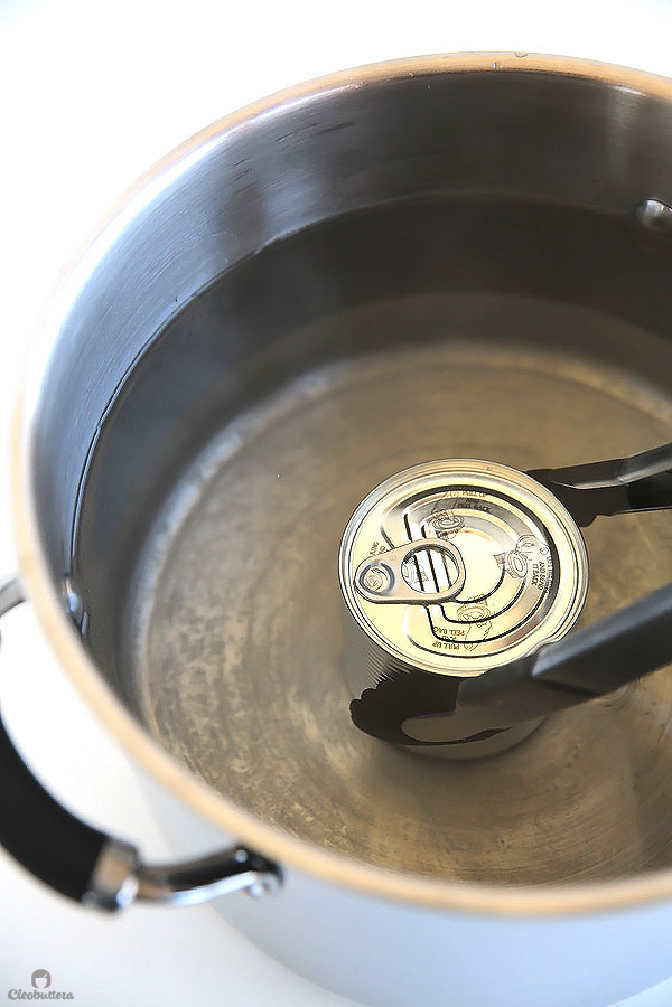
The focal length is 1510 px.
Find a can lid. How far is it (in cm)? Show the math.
Location: (463, 566)
Edge pixels: (339, 562), (586, 568)
Span in the image = sqrt((586 - 339)^2 + (568 - 562)^2) = 247 px
Real span: about 7.5 cm
Depth = focal length * real span / span in the image = 1510 * 7.5 / 247 = 45.9 cm
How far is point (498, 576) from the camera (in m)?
0.46
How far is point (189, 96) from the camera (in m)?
0.57
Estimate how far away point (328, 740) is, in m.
0.47
